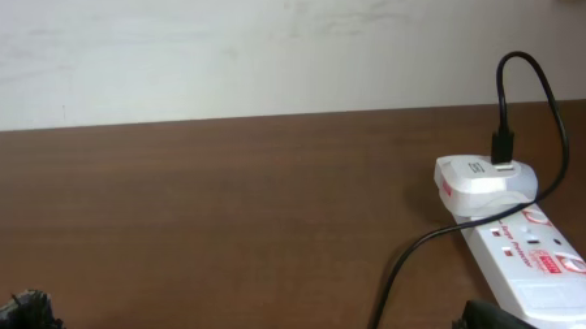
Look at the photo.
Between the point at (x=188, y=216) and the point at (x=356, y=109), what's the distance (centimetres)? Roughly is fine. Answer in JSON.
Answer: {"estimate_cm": 32}
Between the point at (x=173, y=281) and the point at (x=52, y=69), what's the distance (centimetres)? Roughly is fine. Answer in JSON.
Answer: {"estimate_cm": 43}
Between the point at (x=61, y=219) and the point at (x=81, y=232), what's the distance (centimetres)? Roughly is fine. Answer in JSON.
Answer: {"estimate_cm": 4}
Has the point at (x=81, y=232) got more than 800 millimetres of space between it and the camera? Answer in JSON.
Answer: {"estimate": false}
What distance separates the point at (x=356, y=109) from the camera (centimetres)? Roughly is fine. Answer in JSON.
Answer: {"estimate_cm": 64}
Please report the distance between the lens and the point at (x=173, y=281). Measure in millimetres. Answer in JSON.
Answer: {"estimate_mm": 342}
